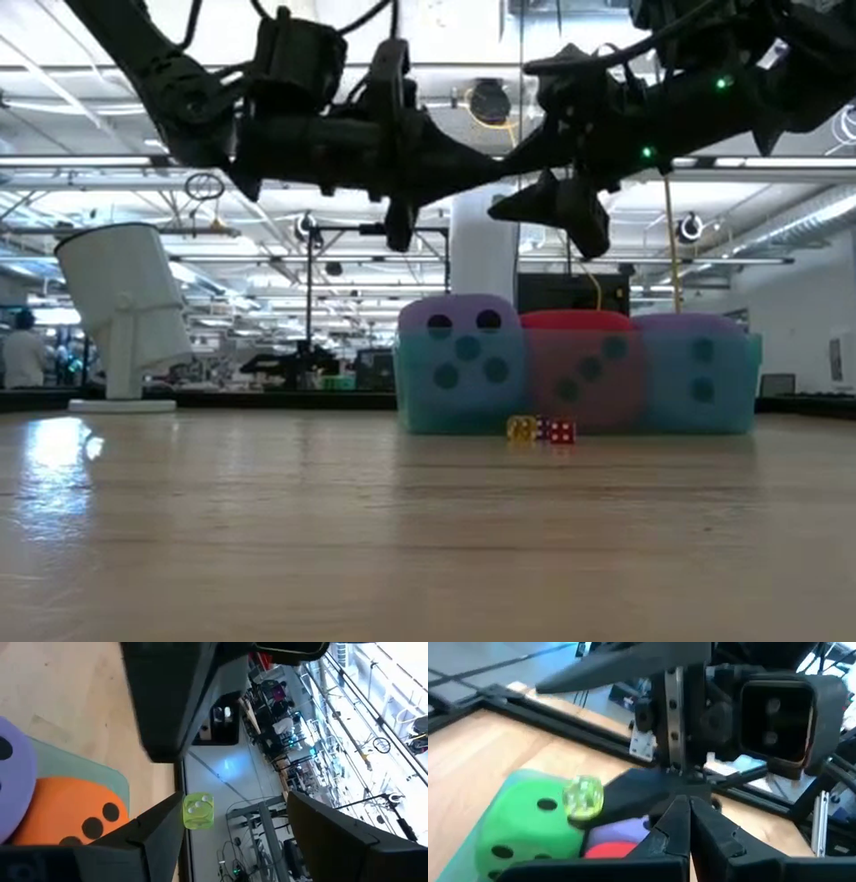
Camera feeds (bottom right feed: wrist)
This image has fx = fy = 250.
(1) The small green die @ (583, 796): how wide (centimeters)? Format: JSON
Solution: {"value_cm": 1.7}
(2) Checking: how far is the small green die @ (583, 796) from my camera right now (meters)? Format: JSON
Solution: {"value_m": 0.105}
